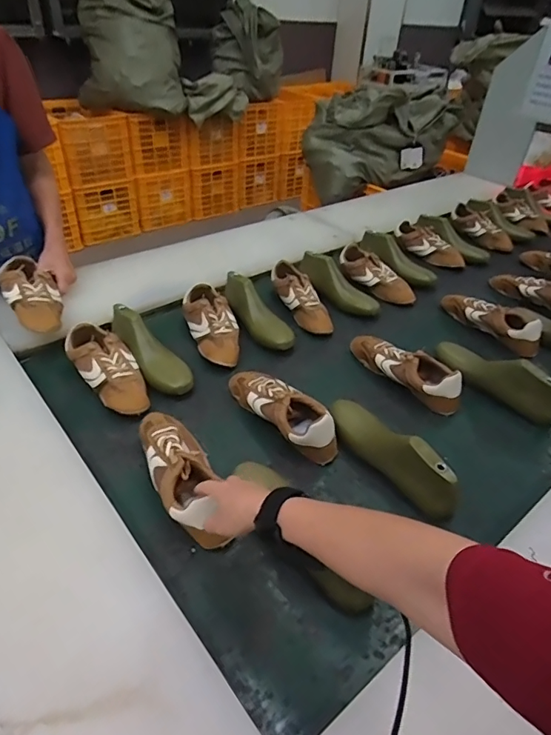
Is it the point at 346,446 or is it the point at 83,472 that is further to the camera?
the point at 346,446

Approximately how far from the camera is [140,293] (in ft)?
3.603

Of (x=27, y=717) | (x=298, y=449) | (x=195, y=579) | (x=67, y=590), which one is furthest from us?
(x=298, y=449)

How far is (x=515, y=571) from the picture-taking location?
11.52 inches

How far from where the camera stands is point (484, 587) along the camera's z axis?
298mm

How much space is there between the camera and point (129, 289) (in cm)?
109.7

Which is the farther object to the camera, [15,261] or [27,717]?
[15,261]

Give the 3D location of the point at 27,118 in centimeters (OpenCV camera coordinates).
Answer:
(-54.0, -54.0, 102.2)

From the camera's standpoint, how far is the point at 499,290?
1329 millimetres

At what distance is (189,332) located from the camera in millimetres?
1057

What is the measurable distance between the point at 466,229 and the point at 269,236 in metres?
0.739

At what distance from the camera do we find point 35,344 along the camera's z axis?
966mm

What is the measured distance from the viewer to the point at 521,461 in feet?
2.738

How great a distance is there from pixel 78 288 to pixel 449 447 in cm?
87.2

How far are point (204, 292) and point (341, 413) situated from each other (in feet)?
1.468

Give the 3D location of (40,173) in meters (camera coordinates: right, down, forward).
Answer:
(-0.545, -0.449, 1.089)

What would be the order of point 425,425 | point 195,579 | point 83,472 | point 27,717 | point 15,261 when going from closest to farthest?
point 27,717, point 195,579, point 83,472, point 425,425, point 15,261

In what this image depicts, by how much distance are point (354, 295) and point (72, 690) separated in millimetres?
958

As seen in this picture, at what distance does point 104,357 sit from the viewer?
2.905ft

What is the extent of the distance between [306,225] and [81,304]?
2.529 ft

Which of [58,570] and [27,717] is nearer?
[27,717]

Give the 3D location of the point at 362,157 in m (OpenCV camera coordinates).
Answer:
(0.370, -0.893, 2.000)

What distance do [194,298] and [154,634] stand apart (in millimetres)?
729
